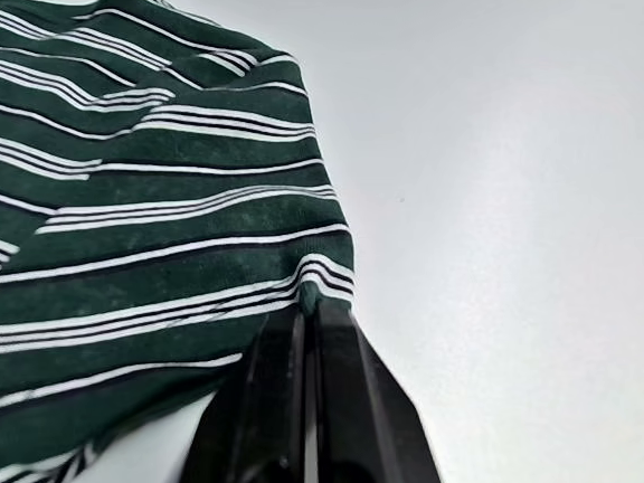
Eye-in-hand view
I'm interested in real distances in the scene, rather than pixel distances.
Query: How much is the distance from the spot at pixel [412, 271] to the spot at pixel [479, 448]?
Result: roughly 5.8 centimeters
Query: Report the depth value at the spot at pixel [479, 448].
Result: roughly 9.1 centimeters
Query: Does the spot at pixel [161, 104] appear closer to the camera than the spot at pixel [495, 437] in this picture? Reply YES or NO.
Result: NO
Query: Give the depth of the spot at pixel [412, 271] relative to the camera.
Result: roughly 12.1 centimeters
